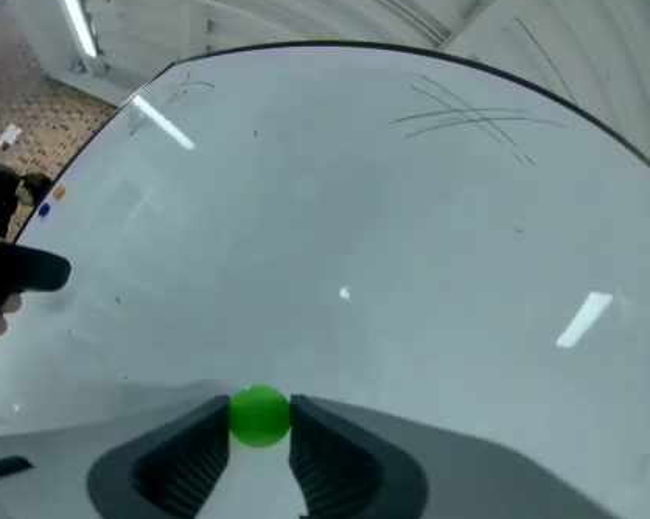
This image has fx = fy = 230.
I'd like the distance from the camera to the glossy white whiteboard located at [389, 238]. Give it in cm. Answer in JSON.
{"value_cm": 16.0}
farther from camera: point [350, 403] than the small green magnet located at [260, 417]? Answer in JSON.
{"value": true}
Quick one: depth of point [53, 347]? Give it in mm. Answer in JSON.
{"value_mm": 123}
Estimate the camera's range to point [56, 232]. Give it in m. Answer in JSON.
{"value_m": 0.191}
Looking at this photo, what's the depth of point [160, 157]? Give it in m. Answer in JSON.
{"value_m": 0.221}
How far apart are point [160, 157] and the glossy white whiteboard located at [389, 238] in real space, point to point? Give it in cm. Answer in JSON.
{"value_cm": 26.1}
